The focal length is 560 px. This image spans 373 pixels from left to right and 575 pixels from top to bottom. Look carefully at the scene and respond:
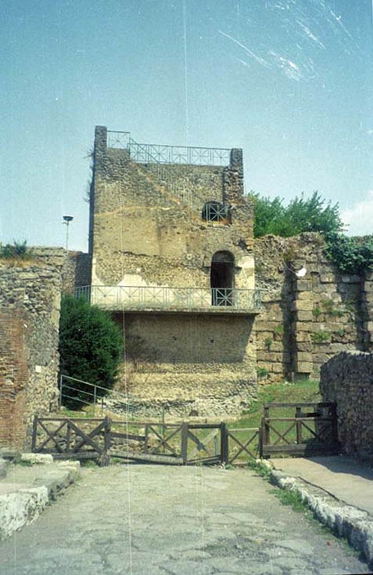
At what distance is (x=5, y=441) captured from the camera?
10891 mm

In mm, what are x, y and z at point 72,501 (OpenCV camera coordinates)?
(-1714, 3212, 8375)

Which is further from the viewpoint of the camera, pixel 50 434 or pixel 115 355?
pixel 115 355

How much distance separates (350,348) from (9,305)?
1569cm

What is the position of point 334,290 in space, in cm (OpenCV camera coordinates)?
(649, 11, 2450)

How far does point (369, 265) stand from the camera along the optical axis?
80.2 ft

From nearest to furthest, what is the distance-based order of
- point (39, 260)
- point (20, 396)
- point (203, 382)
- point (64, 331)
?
point (20, 396) → point (39, 260) → point (64, 331) → point (203, 382)

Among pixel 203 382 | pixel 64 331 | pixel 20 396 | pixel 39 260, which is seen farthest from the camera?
pixel 203 382

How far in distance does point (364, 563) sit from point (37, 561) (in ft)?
10.2

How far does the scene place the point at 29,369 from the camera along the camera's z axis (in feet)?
39.5

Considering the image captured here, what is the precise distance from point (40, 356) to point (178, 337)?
930 centimetres

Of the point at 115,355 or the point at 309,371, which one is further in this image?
the point at 309,371

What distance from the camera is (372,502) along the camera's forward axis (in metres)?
7.03

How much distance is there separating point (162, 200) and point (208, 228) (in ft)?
7.48

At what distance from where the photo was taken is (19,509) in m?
6.63

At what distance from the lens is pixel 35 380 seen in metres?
12.6

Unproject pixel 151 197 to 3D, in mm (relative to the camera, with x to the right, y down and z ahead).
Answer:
(-1473, -3845, 23828)

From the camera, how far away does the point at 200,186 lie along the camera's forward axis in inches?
973

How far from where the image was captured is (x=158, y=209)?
23.8 m

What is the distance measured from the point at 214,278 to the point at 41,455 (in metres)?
16.9

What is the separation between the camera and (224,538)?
6.21m

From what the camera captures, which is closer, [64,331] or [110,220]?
[64,331]

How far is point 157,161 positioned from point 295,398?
11652 millimetres
